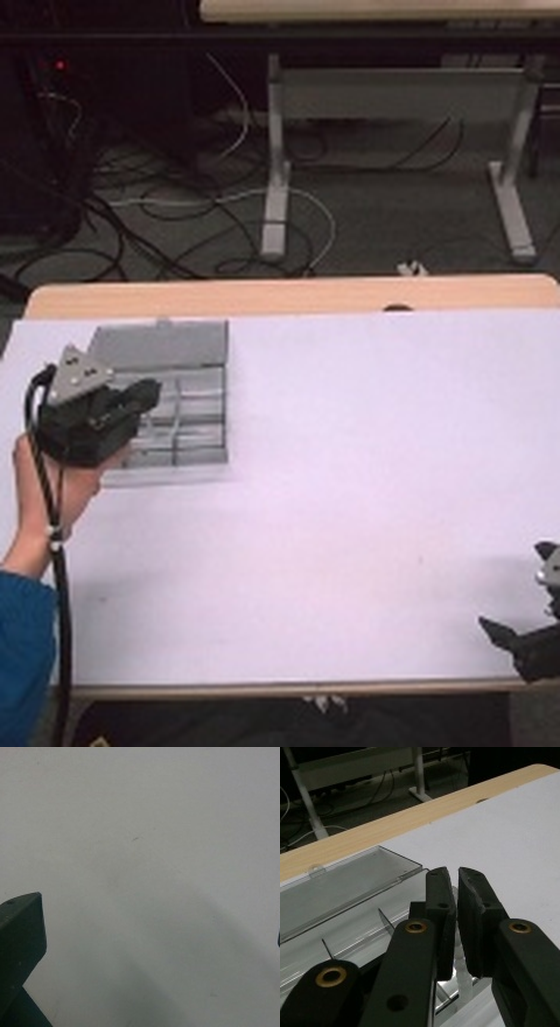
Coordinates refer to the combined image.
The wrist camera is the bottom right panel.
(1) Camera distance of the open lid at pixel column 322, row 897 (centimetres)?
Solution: Roughly 30 centimetres.
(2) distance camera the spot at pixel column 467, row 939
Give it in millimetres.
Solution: Close to 95 millimetres.
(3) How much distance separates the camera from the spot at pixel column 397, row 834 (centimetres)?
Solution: Roughly 43 centimetres.
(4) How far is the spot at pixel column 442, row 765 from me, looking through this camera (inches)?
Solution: Somewhere near 91 inches.
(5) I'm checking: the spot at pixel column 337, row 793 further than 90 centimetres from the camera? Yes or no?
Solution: Yes.
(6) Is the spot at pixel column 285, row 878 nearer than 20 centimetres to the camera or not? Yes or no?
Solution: No.
